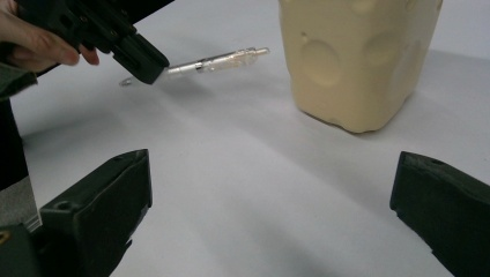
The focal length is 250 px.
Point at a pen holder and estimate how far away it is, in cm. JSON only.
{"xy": [356, 42], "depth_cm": 13.6}
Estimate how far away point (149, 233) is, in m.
0.19
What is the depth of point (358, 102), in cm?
16.5
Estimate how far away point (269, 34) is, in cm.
33.7
